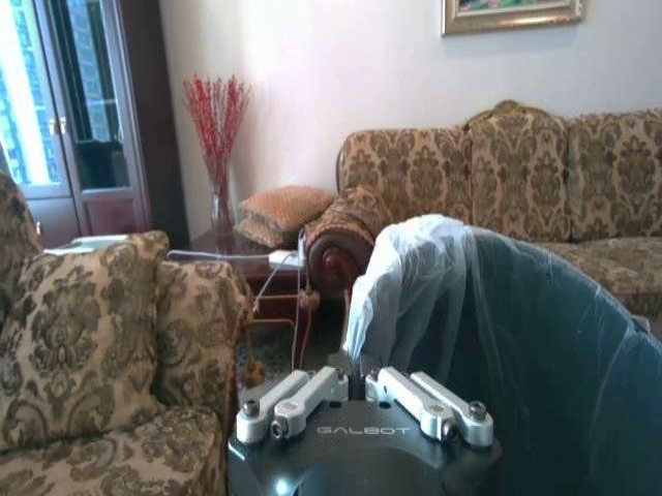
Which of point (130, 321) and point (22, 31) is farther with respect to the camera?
point (22, 31)

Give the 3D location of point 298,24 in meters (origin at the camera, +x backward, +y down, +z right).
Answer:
(-2.191, -1.105, -0.238)

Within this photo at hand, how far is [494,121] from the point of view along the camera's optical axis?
6.468 feet

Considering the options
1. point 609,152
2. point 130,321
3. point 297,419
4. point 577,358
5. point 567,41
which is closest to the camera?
point 297,419

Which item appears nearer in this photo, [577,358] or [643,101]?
[577,358]

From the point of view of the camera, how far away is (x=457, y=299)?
25.1cm

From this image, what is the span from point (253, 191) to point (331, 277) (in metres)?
1.135

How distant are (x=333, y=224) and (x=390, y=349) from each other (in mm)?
1252

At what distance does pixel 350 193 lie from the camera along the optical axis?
160.9 cm

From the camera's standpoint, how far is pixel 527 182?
1927 mm

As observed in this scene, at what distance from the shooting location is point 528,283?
25.9cm

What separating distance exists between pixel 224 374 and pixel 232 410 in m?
0.081

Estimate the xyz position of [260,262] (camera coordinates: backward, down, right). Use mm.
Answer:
(-1697, 51, -378)

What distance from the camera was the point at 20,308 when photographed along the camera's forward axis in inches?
36.06

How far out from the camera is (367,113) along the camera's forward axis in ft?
7.382

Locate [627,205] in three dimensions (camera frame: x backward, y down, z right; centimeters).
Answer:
(-184.8, -18.2, 162.8)

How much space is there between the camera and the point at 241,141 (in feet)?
7.694

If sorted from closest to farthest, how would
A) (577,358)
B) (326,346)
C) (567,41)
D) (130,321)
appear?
(577,358) → (130,321) → (326,346) → (567,41)

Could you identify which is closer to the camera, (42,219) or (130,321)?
(130,321)

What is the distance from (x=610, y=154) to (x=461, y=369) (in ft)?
7.273

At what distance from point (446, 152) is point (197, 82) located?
154.1 cm

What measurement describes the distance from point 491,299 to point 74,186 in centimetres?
251.8

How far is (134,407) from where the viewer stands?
0.844 metres
